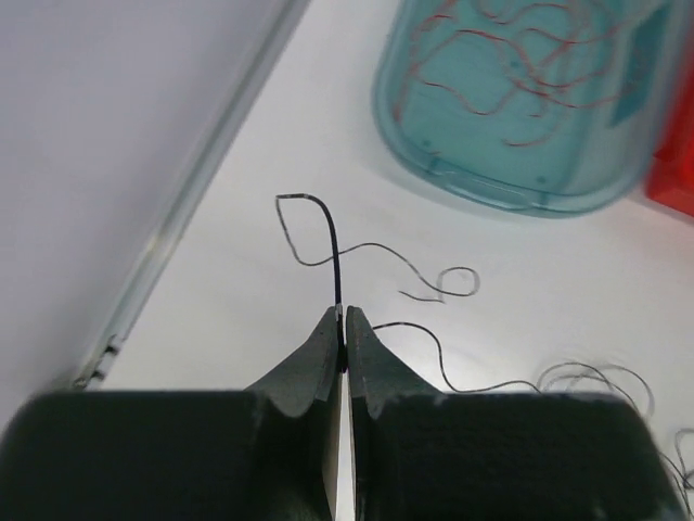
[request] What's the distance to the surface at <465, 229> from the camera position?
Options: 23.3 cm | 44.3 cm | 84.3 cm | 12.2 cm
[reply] 44.3 cm
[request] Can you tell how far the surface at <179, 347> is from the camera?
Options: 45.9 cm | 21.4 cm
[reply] 45.9 cm
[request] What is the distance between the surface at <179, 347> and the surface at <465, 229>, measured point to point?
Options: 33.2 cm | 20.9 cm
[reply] 33.2 cm
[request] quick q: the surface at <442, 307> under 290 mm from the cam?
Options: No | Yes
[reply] No
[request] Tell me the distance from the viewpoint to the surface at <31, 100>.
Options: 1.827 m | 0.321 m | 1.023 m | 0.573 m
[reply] 0.321 m
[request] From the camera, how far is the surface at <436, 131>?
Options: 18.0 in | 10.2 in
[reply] 18.0 in
